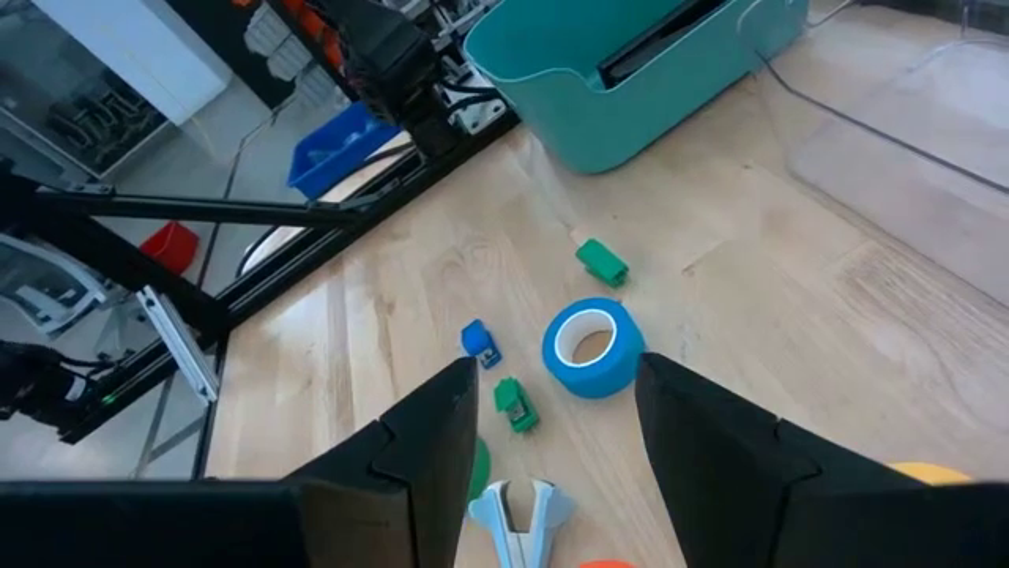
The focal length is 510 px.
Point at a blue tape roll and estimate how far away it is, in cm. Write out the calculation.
Pixel: (593, 379)
Endpoints: (561, 381), (628, 314)
Size in the image = sqrt((628 - 561)^2 + (381 - 314)^2) = 95 px
True size: about 6.0 cm
Depth = focal length * true size / size in the image = 510 * 6.0 / 95 = 32.2 cm
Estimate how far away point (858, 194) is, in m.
0.32
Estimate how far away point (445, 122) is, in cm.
57.2
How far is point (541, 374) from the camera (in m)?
0.36
